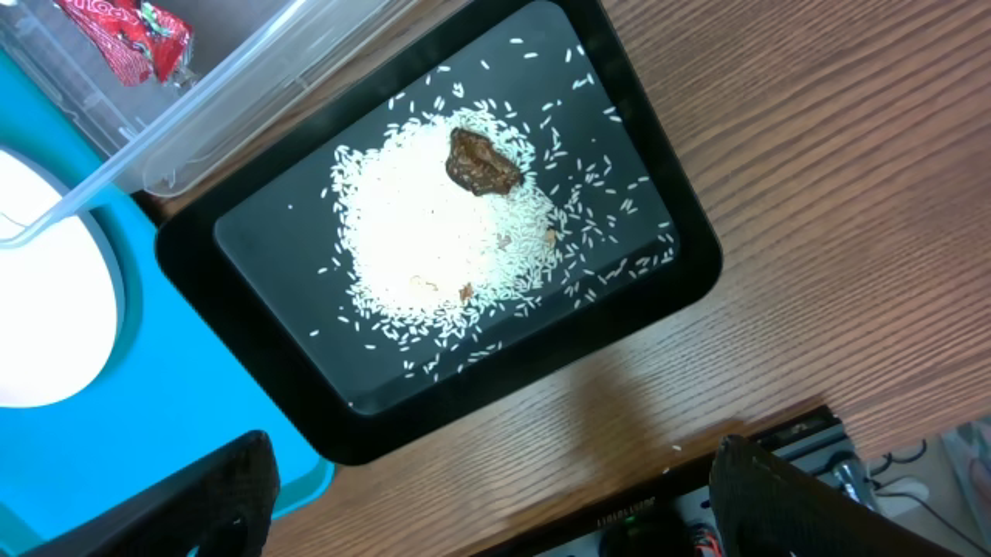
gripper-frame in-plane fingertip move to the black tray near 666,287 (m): 0.103 to the right; 0.059 down
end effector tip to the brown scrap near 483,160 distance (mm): 214
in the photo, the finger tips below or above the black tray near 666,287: below
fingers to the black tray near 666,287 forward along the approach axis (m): 0.198
